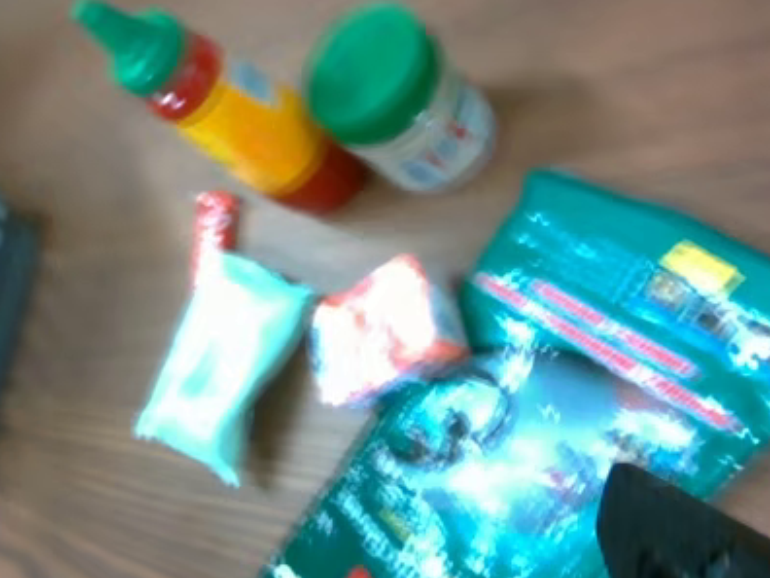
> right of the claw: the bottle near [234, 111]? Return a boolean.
false
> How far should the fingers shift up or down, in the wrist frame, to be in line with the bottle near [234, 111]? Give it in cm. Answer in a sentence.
I'd say 0.9 centimeters up.
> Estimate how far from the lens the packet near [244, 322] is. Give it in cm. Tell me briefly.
Somewhere near 36.3 centimeters.
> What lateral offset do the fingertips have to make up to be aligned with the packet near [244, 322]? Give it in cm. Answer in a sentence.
That's 3.1 centimeters to the left.
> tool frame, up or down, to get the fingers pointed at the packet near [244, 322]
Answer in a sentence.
The gripper should go down.
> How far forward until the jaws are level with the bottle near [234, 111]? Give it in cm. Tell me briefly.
Still 23.7 centimeters.
